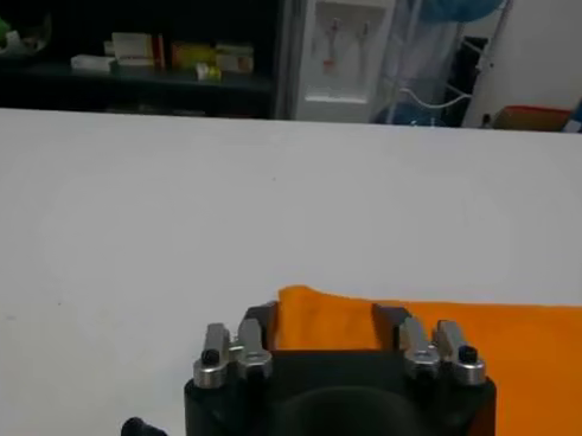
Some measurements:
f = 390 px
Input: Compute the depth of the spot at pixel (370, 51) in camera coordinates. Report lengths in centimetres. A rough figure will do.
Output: 135 centimetres
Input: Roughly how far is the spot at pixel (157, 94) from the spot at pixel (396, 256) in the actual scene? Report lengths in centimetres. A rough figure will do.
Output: 164 centimetres
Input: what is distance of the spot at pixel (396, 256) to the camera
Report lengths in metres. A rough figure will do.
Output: 0.28 metres
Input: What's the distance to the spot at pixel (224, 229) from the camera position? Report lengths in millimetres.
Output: 283 millimetres
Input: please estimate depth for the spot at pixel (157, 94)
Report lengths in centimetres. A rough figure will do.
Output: 168 centimetres
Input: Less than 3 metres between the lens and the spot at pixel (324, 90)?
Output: Yes
